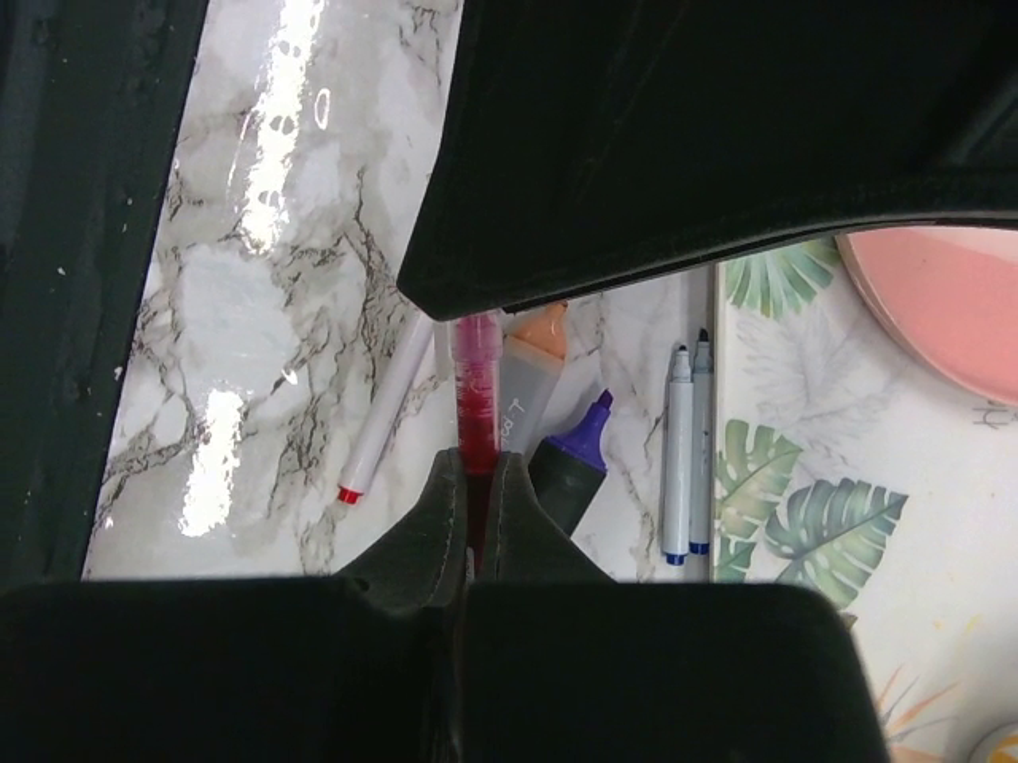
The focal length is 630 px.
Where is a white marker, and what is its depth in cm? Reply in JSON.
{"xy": [676, 464], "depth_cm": 24.1}
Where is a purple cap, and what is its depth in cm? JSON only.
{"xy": [581, 441], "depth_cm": 22.5}
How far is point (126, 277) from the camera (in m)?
0.21
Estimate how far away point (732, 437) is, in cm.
24.6
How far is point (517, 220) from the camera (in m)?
0.10
